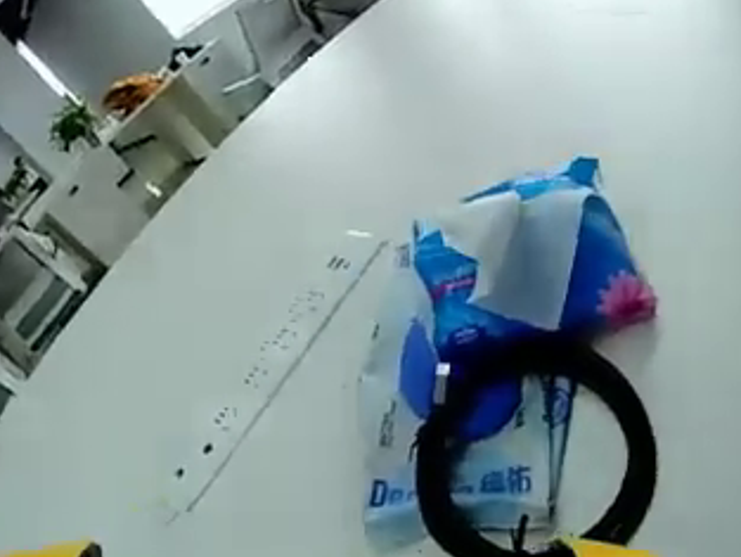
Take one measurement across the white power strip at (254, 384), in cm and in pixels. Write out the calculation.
Actual size ≈ 30.7 cm
Edges: (166, 507), (365, 232)
Size in pixels = √((365 - 166)² + (507 - 232)²) = 339 px
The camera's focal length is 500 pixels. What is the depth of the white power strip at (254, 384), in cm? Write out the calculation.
Depth = focal length × actual size / size in pixels = 500 × 30.7 / 339 = 45.3 cm
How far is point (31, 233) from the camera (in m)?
2.451
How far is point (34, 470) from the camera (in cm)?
58.5
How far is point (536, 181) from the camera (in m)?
0.261
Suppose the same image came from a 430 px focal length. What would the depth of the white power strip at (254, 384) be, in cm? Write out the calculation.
Depth = focal length × actual size / size in pixels = 430 × 30.7 / 339 = 38.9 cm
